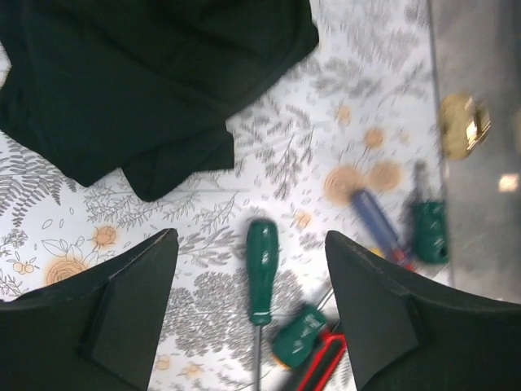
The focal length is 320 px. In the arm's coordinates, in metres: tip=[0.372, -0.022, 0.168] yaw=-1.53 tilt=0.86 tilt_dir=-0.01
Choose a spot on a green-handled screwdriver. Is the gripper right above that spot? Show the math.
Green-handled screwdriver: at (263, 238)
Going straight down, the gripper lands at: (242, 214)
Gap right in the picture ≈ 0.017 m
Gap up in the picture ≈ -0.019 m
Picture right, in the arm's axes = (cos(yaw), sin(yaw)) = (cos(-1.53), sin(-1.53)) = (0.041, -0.999)
Picture up, in the arm's axes = (-sin(yaw), cos(yaw)) = (0.999, 0.041)
Move = gap right × picture right + gap up × picture up = 0.017 × (0.041, -0.999) + (-0.019) × (0.999, 0.041) = (-0.018, -0.018) m
New position = tip + move = (0.372, -0.022) + (-0.018, -0.018) = (0.354, -0.040) m
Distance to move = √((-0.018)² + (-0.018)²) = 0.025 m
Lined up (within 0.02 m)? 0.025 ≥ 0.02, so no
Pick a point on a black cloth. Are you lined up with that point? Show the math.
Black cloth: at (129, 85)
Going straight down, the gripper lands at: (242, 214)
Gap right in the picture ≈ -0.093 m
Gap up in the picture ≈ 0.107 m
Picture right, in the arm's axes = (cos(yaw), sin(yaw)) = (cos(-1.53), sin(-1.53)) = (0.041, -0.999)
Picture up, in the arm's axes = (-sin(yaw), cos(yaw)) = (0.999, 0.041)
Move = gap right × picture right + gap up × picture up = -0.093 × (0.041, -0.999) + 0.107 × (0.999, 0.041) = (0.103, 0.097) m
New position = tip + move = (0.372, -0.022) + (0.103, 0.097) = (0.475, 0.075) m
Distance to move = √(0.103² + 0.097²) = 0.141 m
Lined up (within 0.02 m)? 0.141 ≥ 0.02, so no
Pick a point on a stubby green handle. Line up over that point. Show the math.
Stubby green handle: at (294, 342)
Going straight down, the gripper lands at: (242, 214)
Gap right in the picture ≈ 0.046 m
Gap up in the picture ≈ -0.113 m
Picture right, in the arm's axes = (cos(yaw), sin(yaw)) = (cos(-1.53), sin(-1.53)) = (0.041, -0.999)
Picture up, in the arm's axes = (-sin(yaw), cos(yaw)) = (0.999, 0.041)
Move = gap right × picture right + gap up × picture up = 0.046 × (0.041, -0.999) + (-0.113) × (0.999, 0.041) = (-0.111, -0.051) m
New position = tip + move = (0.372, -0.022) + (-0.111, -0.051) = (0.261, -0.073) m
Distance to move = √((-0.111)² + (-0.051)²) = 0.122 m
Already lined up (within 0.02 m)? 0.122 ≥ 0.02, so no
